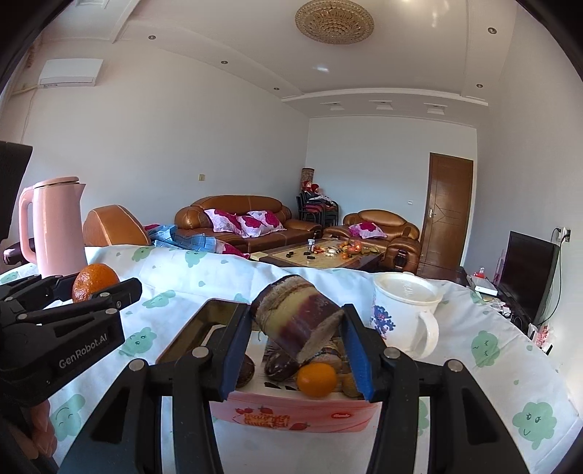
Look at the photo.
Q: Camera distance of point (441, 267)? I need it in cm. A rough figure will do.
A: 357
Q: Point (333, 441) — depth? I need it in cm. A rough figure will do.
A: 14
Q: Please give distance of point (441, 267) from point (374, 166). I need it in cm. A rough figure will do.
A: 233
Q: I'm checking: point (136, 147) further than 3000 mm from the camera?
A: no
